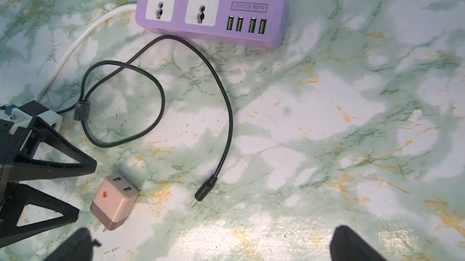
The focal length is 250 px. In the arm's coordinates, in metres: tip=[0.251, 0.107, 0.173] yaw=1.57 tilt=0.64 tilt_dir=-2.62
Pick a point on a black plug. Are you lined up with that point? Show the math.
Black plug: at (209, 183)
Going straight down, the gripper lands at: (264, 168)
Offset right in the image ≈ -0.053 m
Offset up in the image ≈ -0.017 m
Image right, in the arm's axes = (cos(yaw), sin(yaw)) = (cos(1.57), sin(1.57)) = (0.001, 1.000)
Image up, in the arm's axes = (-sin(yaw), cos(yaw)) = (-1.000, 0.001)
Move = offset right × image right + offset up × image up = -0.053 × (0.001, 1.000) + (-0.017) × (-1.000, 0.001) = (0.017, -0.053) m
New position = tip + move = (0.251, 0.107) + (0.017, -0.053) = (0.268, 0.054) m
Length of the move = √(0.017² + (-0.053)²) = 0.056 m
Lined up (within 0.02 m)? 0.056 ≥ 0.02, so no
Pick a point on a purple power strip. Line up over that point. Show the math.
Purple power strip: at (227, 12)
Going straight down, the gripper lands at: (264, 168)
Offset right in the image ≈ -0.027 m
Offset up in the image ≈ 0.136 m
Image right, in the arm's axes = (cos(yaw), sin(yaw)) = (cos(1.57), sin(1.57)) = (0.001, 1.000)
Image up, in the arm's axes = (-sin(yaw), cos(yaw)) = (-1.000, 0.001)
Move = offset right × image right + offset up × image up = -0.027 × (0.001, 1.000) + 0.136 × (-1.000, 0.001) = (-0.136, -0.027) m
New position = tip + move = (0.251, 0.107) + (-0.136, -0.027) = (0.115, 0.080) m
Length of the move = √((-0.136)² + (-0.027)²) = 0.139 m
Lined up already (within 0.02 m)? 0.139 ≥ 0.02, so no
